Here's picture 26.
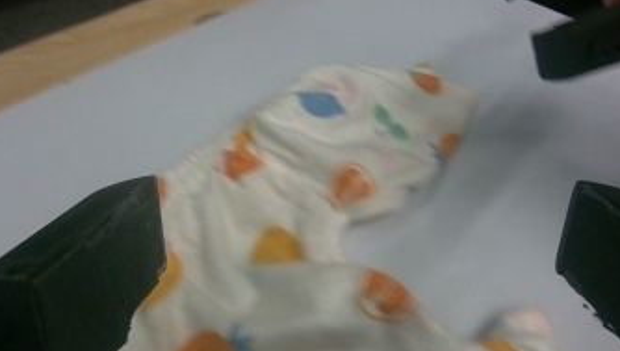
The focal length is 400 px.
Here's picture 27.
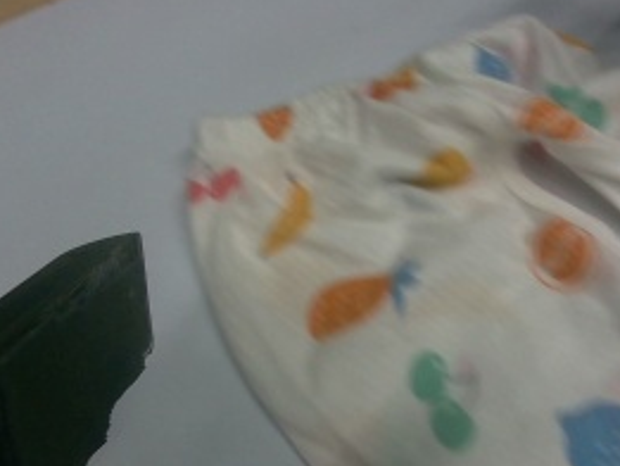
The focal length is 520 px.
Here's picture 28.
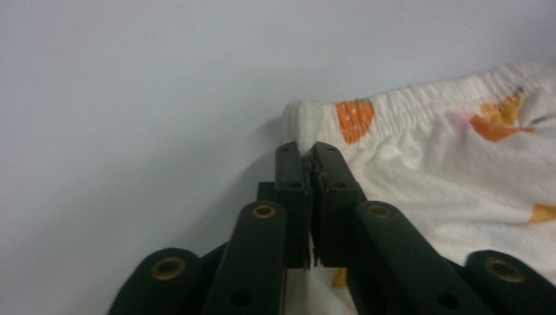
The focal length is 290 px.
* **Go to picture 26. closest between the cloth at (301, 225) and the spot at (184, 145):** cloth at (301, 225)
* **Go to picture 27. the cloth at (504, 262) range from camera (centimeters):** 19.4
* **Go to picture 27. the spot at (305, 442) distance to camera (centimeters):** 15.6
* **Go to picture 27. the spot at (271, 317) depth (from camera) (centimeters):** 18.2
